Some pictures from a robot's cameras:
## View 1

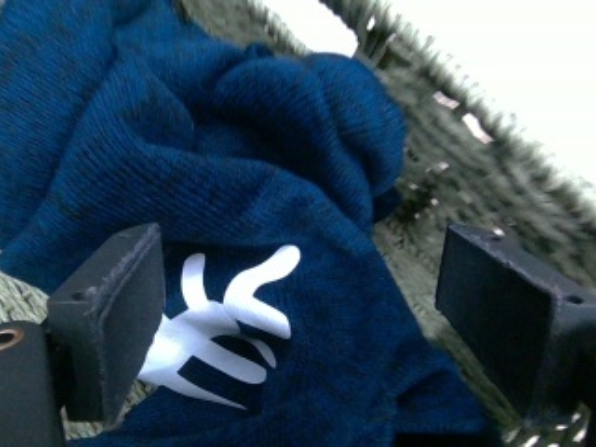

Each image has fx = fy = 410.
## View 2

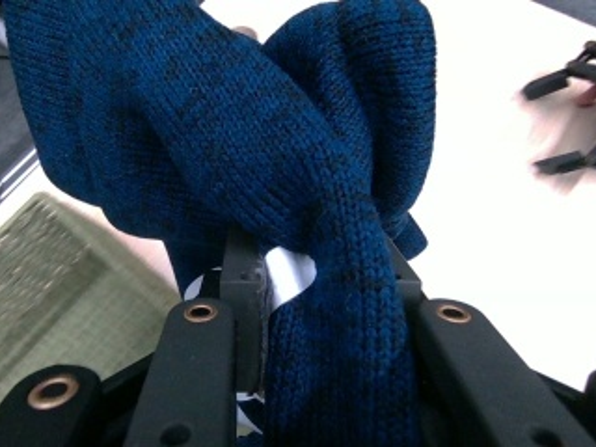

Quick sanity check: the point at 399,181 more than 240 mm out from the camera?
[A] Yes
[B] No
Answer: [B] No
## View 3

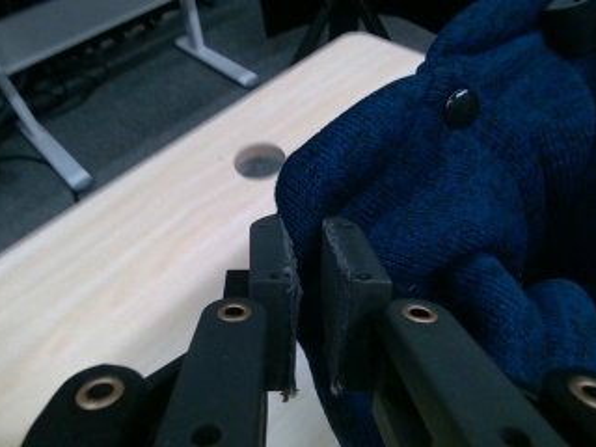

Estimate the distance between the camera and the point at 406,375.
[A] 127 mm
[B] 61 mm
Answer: [B] 61 mm
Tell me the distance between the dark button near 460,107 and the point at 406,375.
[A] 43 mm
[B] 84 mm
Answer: [B] 84 mm
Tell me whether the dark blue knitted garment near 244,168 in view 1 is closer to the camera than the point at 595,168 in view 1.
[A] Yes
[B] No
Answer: [A] Yes
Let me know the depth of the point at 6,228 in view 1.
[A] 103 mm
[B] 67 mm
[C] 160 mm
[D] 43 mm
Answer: [A] 103 mm
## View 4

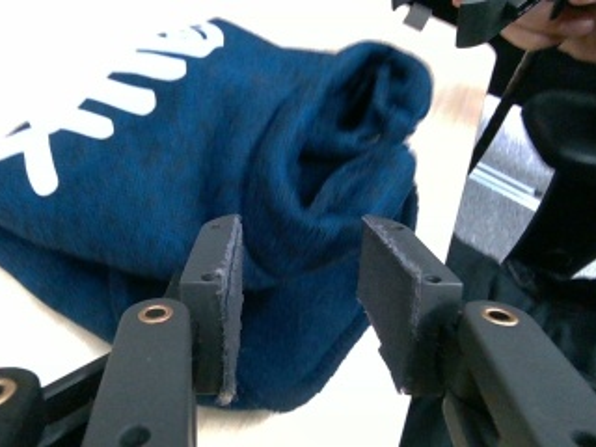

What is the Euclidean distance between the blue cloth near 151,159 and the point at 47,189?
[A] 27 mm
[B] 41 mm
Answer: [B] 41 mm
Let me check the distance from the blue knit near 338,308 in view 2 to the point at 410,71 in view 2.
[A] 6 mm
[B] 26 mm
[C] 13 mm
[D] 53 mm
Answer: [D] 53 mm
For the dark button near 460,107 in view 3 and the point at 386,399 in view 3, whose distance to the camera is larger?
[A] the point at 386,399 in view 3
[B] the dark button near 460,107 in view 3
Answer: [B] the dark button near 460,107 in view 3
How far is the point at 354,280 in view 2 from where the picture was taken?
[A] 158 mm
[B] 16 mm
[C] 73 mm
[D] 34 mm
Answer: [C] 73 mm
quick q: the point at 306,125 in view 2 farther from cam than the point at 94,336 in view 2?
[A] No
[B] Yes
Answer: [A] No
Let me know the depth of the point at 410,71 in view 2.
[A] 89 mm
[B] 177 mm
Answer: [A] 89 mm
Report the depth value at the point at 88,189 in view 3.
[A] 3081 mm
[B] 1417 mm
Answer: [B] 1417 mm
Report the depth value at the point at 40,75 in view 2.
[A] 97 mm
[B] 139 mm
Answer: [A] 97 mm
